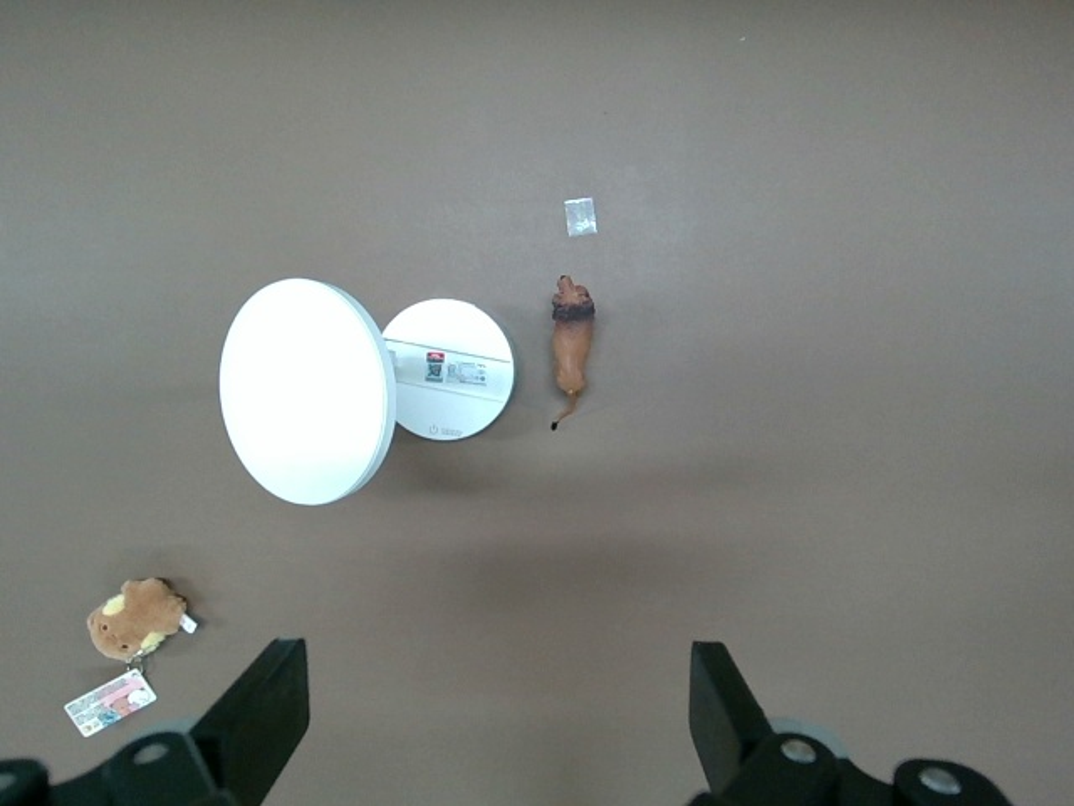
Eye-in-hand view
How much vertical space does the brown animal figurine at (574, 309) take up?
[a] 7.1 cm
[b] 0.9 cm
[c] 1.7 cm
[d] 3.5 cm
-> a
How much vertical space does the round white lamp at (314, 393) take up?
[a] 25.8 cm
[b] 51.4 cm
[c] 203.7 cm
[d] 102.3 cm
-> a
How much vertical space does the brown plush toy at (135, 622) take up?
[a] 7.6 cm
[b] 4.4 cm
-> b
